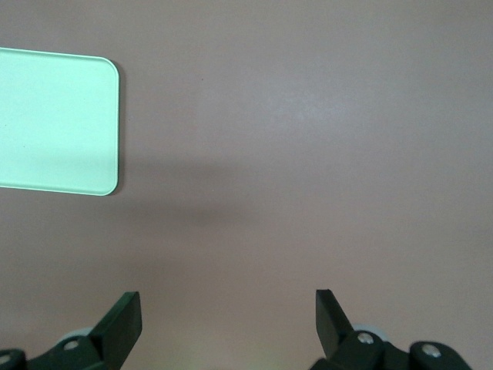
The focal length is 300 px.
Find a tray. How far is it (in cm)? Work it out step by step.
Pixel: (58, 98)
Opposite edges: (57, 191), (59, 53)
Apparent size = √((59 - 57)² + (191 - 53)²) = 138 px
True size ≈ 26.7 cm
Distance from the camera = focal length × true size / apparent size = 300 × 26.7 / 138 = 58.0 cm
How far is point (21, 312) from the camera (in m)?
0.664
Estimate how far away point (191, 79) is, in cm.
56.4
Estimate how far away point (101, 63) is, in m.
0.556
